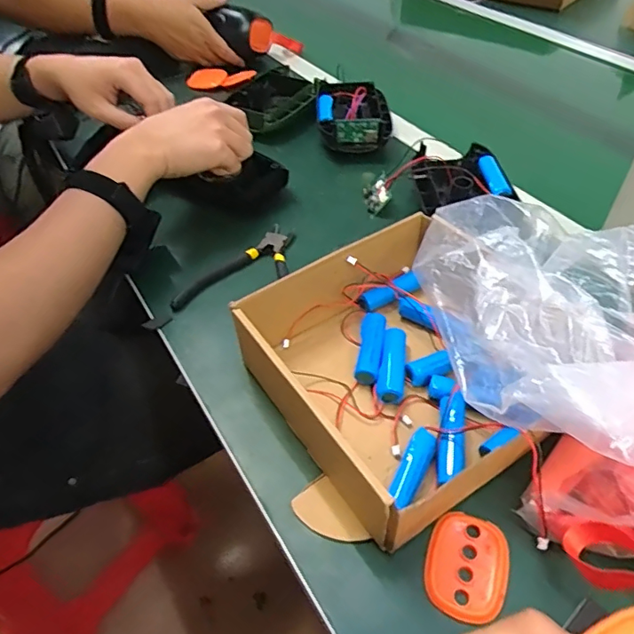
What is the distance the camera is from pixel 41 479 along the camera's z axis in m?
0.608

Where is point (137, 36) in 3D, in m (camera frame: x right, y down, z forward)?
(-0.290, -0.451, 0.831)

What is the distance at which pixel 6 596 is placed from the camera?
871mm

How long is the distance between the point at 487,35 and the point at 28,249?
3.476 ft

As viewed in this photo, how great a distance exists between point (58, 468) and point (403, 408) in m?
0.445

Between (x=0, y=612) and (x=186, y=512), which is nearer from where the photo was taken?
(x=0, y=612)

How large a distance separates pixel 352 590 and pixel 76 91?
606 millimetres

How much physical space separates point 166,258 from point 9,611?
75.7 centimetres

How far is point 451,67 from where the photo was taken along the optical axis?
44.86 inches

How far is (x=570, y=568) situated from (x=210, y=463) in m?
0.865

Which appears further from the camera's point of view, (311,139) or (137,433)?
(311,139)

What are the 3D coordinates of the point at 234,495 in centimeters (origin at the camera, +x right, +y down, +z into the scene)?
(-17.4, 37.8, 109.4)

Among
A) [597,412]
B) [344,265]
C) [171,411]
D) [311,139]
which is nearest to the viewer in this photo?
[597,412]

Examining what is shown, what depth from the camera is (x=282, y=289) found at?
0.421m

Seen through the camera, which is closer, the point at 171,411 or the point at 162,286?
the point at 162,286

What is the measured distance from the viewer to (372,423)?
0.393 m

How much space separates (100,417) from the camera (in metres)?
0.609

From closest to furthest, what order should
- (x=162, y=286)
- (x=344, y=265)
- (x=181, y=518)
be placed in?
(x=344, y=265)
(x=162, y=286)
(x=181, y=518)

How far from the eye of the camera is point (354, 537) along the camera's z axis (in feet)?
1.113

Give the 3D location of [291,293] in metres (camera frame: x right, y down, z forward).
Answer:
(-0.021, -0.020, 0.430)

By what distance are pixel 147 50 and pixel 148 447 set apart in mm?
641

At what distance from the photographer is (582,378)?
10.34 inches

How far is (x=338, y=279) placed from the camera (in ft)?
1.484
